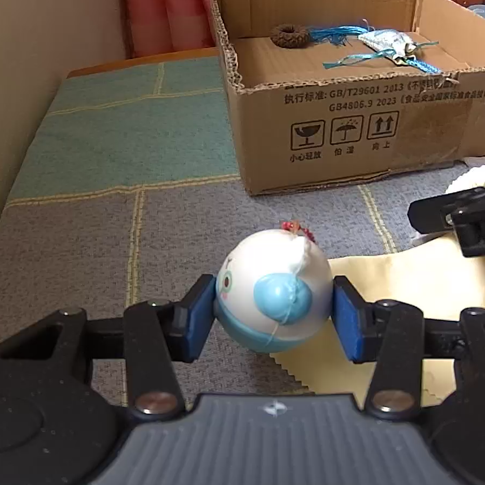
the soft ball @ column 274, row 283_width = 3.9 centimetres.
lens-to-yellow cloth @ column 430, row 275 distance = 19.0 centimetres.
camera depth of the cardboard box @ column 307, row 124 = 22.3 centimetres.
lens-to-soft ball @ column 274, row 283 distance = 12.1 centimetres.
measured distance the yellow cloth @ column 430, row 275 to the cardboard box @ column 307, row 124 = 10.5 centimetres.
